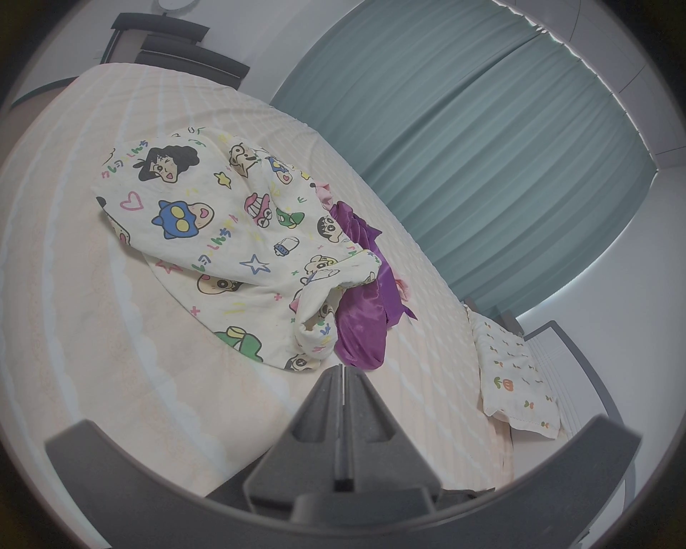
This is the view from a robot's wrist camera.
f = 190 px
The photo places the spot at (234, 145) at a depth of 17.7 cm.
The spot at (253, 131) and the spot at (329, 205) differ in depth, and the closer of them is the spot at (329, 205).
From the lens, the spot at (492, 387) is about 42.4 cm away.
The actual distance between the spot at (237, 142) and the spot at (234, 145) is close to 0.6 cm.
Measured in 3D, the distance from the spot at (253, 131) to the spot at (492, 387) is 106.5 cm.
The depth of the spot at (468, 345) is 59.6 cm.
